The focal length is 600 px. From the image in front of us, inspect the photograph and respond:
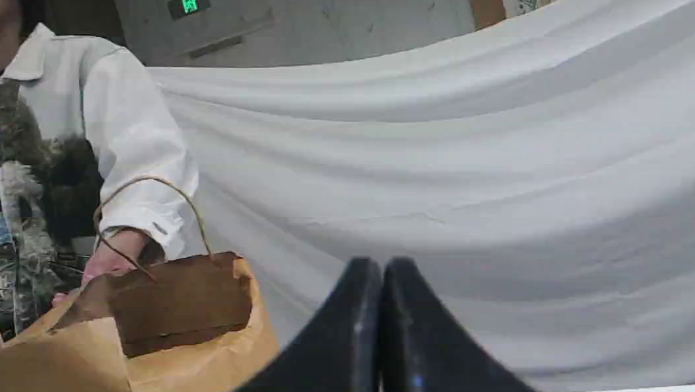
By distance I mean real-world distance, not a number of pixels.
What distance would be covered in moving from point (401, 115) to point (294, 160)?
0.25 metres

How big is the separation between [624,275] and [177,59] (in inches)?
205.24

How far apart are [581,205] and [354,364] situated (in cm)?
109.1

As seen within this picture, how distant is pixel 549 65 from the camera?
43.11 inches

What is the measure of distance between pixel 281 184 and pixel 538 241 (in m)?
0.54

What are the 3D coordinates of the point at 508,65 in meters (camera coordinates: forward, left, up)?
(1.133, -0.310, 0.250)

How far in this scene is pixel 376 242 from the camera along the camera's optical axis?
120.6 cm

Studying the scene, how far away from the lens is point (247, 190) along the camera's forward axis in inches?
51.86

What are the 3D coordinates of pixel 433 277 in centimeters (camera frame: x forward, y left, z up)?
(117.5, -16.7, -15.8)

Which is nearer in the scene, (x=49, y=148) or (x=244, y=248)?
(x=49, y=148)

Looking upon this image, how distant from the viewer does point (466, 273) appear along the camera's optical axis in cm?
115.7

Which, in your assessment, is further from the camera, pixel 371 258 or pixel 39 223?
pixel 371 258

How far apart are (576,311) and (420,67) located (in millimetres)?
560

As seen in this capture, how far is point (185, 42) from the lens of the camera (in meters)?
5.60

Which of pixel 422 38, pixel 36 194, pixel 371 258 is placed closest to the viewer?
pixel 36 194

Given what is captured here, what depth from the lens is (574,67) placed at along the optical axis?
1.08m

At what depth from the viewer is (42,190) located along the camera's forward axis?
0.91 m

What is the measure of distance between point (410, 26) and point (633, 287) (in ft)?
12.39

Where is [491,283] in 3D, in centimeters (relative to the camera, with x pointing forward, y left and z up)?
(114.8, -27.4, -16.7)

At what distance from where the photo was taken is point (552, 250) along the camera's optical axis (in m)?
1.11

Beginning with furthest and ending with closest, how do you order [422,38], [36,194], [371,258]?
1. [422,38]
2. [371,258]
3. [36,194]

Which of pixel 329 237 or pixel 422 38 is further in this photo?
pixel 422 38

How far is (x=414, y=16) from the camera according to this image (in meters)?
4.54
